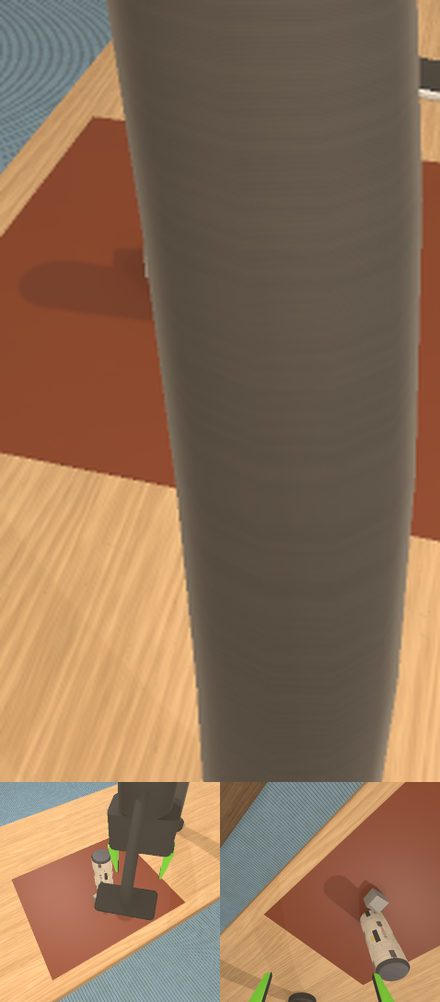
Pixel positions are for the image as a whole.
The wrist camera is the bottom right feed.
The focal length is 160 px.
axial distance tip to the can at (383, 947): 4.4 inches
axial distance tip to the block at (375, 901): 7.4 inches
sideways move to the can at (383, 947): 3.9 inches right
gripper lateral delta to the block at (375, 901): 3.9 inches right
